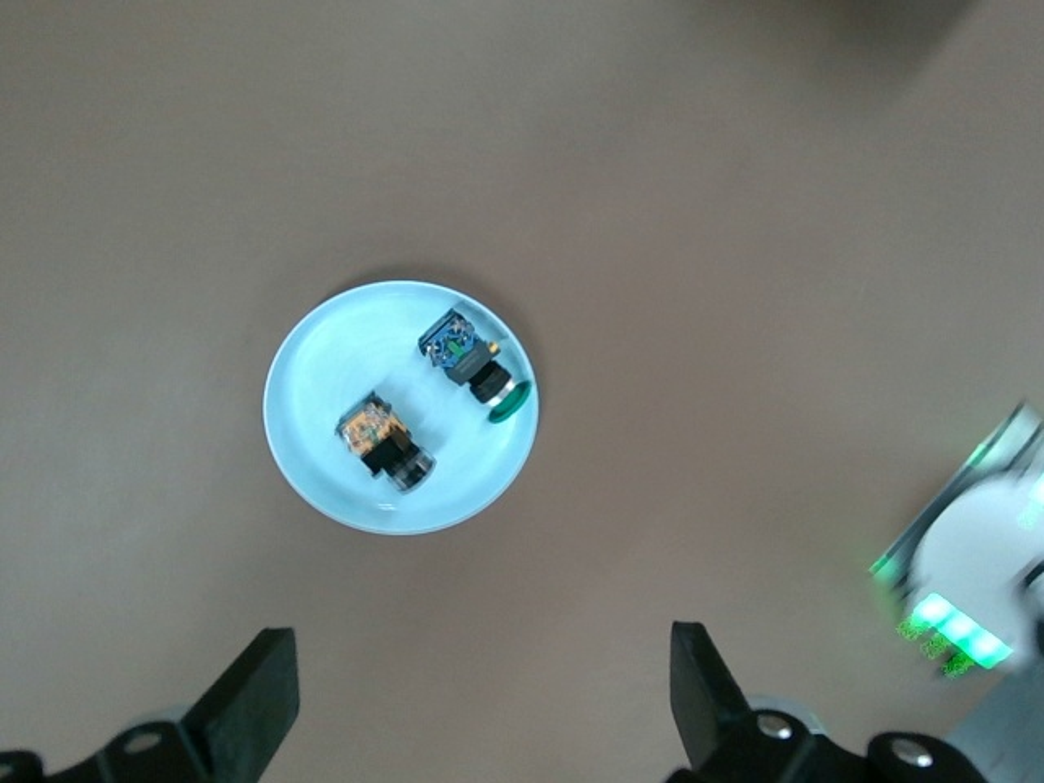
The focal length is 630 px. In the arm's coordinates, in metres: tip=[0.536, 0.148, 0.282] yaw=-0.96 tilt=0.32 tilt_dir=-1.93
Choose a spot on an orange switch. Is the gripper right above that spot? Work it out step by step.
Orange switch: at (387, 446)
Going straight down, the gripper lands at: (434, 356)
Offset right in the image ≈ -0.036 m
Offset up in the image ≈ -0.059 m
Image right, in the arm's axes = (cos(yaw), sin(yaw)) = (cos(-0.96), sin(-0.96)) = (0.574, -0.819)
Image up, in the arm's axes = (-sin(yaw), cos(yaw)) = (0.819, 0.574)
Move = offset right × image right + offset up × image up = -0.036 × (0.574, -0.819) + (-0.059) × (0.819, 0.574) = (-0.069, -0.004) m
Goal = tip + move = (0.536, 0.148) + (-0.069, -0.004) = (0.467, 0.144) m
Length of the move = √((-0.069)² + (-0.004)²) = 0.069 m
Lined up (within 0.02 m)? 0.069 ≥ 0.02, so no
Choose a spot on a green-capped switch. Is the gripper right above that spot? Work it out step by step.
Green-capped switch: at (475, 369)
Going straight down, the gripper lands at: (434, 356)
Offset right in the image ≈ 0.026 m
Offset up in the image ≈ -0.010 m
Image right, in the arm's axes = (cos(yaw), sin(yaw)) = (cos(-0.96), sin(-0.96)) = (0.574, -0.819)
Image up, in the arm's axes = (-sin(yaw), cos(yaw)) = (0.819, 0.574)
Move = offset right × image right + offset up × image up = 0.026 × (0.574, -0.819) + (-0.010) × (0.819, 0.574) = (0.007, -0.027) m
Goal = tip + move = (0.536, 0.148) + (0.007, -0.027) = (0.543, 0.121) m
Length of the move = √(0.007² + (-0.027)²) = 0.028 m
Lined up (within 0.02 m)? 0.028 ≥ 0.02, so no
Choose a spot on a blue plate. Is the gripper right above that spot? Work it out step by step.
Blue plate: at (312, 410)
Going straight down, the gripper lands at: (434, 356)
Offset right in the image ≈ -0.087 m
Offset up in the image ≈ -0.040 m
Image right, in the arm's axes = (cos(yaw), sin(yaw)) = (cos(-0.96), sin(-0.96)) = (0.574, -0.819)
Image up, in the arm's axes = (-sin(yaw), cos(yaw)) = (0.819, 0.574)
Move = offset right × image right + offset up × image up = -0.087 × (0.574, -0.819) + (-0.040) × (0.819, 0.574) = (-0.083, 0.048) m
Goal = tip + move = (0.536, 0.148) + (-0.083, 0.048) = (0.453, 0.196) m
Length of the move = √((-0.083)² + 0.048²) = 0.096 m
Lined up (within 0.02 m)? 0.096 ≥ 0.02, so no
